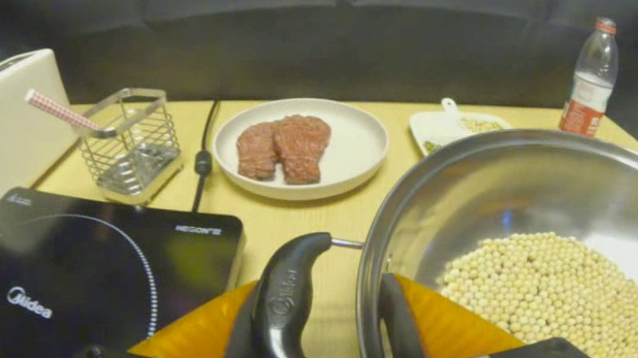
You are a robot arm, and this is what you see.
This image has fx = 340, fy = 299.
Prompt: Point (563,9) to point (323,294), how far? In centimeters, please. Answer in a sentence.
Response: They're about 53.4 centimeters apart.

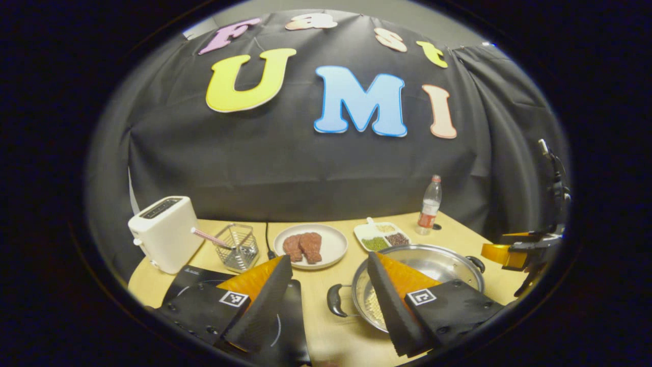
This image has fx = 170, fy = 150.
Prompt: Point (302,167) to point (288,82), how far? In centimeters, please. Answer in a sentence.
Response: They're about 34.9 centimeters apart.

